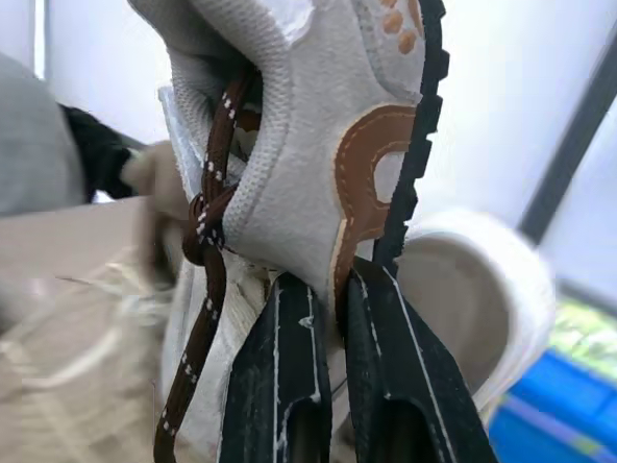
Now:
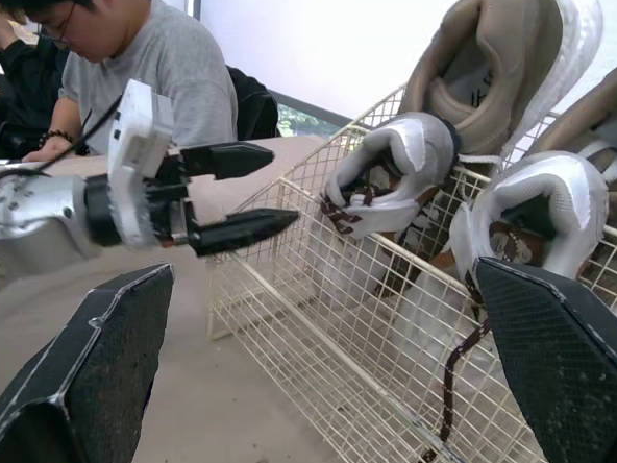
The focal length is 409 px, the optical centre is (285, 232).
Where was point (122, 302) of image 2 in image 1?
on the gripper
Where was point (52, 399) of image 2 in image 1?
on the gripper
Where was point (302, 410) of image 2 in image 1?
out of view
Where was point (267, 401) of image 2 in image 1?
out of view
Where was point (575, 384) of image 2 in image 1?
on the gripper
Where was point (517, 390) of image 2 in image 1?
on the gripper
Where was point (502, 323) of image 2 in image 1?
on the gripper
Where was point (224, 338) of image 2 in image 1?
out of view
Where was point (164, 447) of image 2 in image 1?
out of view
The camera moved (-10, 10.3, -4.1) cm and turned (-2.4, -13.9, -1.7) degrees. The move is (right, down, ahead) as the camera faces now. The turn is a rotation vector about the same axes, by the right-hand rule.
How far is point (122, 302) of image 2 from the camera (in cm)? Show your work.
In image 1: it moves with the camera, so can't triangulate
Depth by eye ≈ 7.5 cm
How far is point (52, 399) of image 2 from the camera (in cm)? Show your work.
In image 1: it moves with the camera, so can't triangulate
Depth by eye ≈ 5.6 cm
